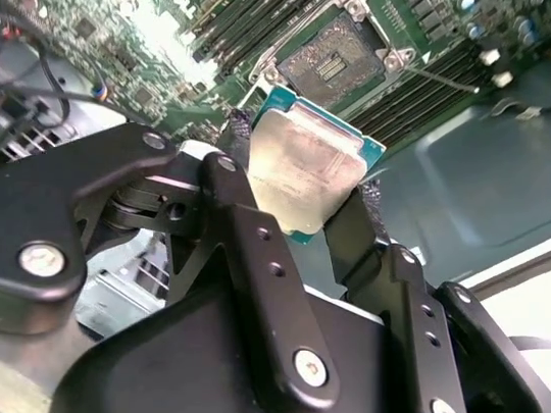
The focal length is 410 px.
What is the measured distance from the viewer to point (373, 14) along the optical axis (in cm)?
26.5

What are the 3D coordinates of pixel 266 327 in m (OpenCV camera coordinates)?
(-0.001, 0.019, 0.065)

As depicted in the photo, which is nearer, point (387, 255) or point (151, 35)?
point (387, 255)

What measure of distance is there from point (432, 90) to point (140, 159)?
0.260 metres

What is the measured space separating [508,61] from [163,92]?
247 mm

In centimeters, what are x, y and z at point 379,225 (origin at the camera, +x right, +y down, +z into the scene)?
(3.4, 0.6, 13.5)

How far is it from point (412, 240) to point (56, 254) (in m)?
0.231

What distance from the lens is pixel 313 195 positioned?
0.491 feet

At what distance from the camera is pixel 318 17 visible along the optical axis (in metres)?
0.267

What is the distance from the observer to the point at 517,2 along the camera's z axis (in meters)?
0.263

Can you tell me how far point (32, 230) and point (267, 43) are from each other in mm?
246

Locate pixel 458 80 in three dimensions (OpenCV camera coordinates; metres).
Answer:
(0.131, -0.091, 0.291)

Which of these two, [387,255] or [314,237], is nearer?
[387,255]

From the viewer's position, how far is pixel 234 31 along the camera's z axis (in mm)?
271

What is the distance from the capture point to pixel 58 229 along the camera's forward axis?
2.60 inches

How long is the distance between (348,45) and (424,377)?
0.248 metres

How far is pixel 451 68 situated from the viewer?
11.27 inches

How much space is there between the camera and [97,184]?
3.17 inches

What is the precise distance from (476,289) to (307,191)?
0.115 metres

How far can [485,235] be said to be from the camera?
0.736 feet

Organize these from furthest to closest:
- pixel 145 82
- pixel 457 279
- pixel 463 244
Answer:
pixel 145 82 → pixel 463 244 → pixel 457 279

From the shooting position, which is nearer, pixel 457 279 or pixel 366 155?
pixel 366 155

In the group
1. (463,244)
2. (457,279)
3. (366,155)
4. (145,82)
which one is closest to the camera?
(366,155)
